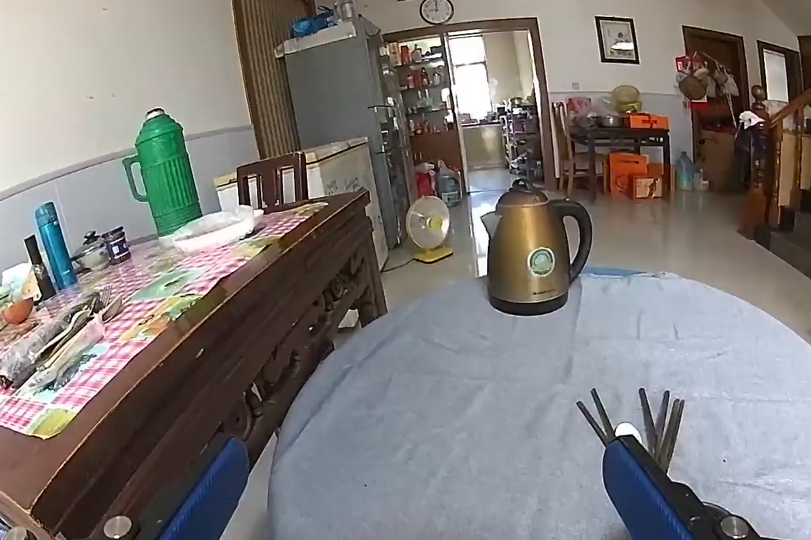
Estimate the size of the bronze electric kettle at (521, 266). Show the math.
Real size ~ 19.5 cm
Endpoints: (503, 311), (550, 200)
Size in pixels = sqrt((550 - 503)**2 + (311 - 200)**2) = 121 px
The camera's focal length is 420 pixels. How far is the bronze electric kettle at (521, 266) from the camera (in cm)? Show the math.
Depth = focal length * real size / size in pixels = 420 * 19.5 / 121 = 67.7 cm
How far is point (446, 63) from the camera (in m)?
3.956
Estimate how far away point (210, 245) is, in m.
0.660
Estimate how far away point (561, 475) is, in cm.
37.3
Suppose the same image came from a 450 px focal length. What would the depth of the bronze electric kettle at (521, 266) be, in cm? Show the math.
Depth = focal length * real size / size in pixels = 450 * 19.5 / 121 = 72.5 cm
